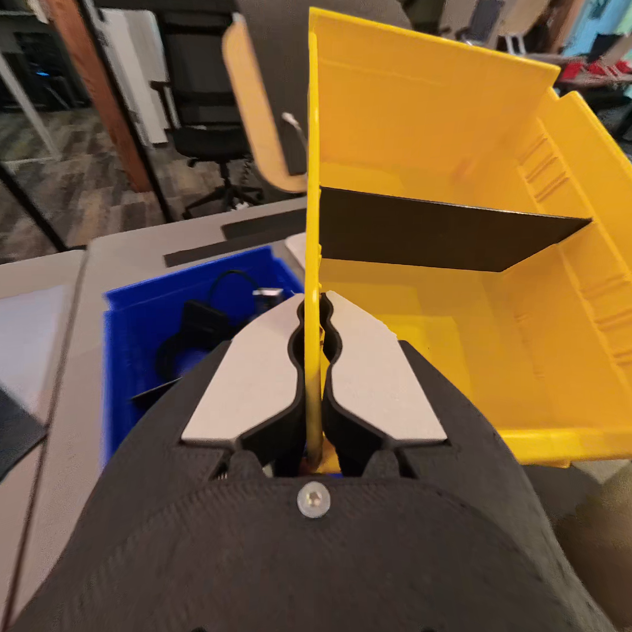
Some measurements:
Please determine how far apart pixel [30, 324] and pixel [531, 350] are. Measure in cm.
Approx. 66.7cm.
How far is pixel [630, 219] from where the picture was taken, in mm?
Approx. 167mm.
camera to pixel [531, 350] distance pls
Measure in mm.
Approx. 211mm.
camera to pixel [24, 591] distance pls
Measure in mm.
Approx. 222mm.
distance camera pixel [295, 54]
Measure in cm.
Approx. 39.1cm.
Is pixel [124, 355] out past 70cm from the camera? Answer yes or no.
No.
